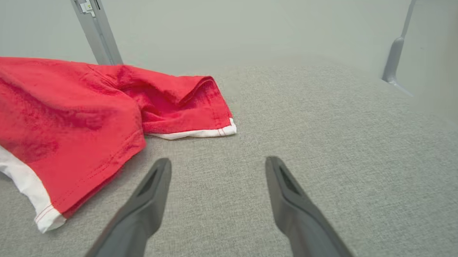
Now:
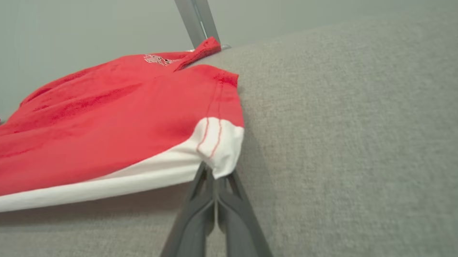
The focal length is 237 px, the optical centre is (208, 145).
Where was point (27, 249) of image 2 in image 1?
[10, 181]
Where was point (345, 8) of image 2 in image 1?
[216, 64]
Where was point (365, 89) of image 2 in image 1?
hidden
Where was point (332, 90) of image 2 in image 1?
hidden
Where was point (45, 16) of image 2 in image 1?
out of view
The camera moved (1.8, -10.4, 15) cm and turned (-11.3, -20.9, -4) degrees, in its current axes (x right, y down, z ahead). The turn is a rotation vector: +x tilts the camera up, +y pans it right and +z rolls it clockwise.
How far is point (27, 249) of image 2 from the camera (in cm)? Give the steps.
In image 1: (10, 181)
Lens distortion: too large to triangulate
Estimated depth ≈ 16.5 cm
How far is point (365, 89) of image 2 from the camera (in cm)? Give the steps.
In image 1: hidden, so can't triangulate
Estimated depth ≈ 16.4 cm
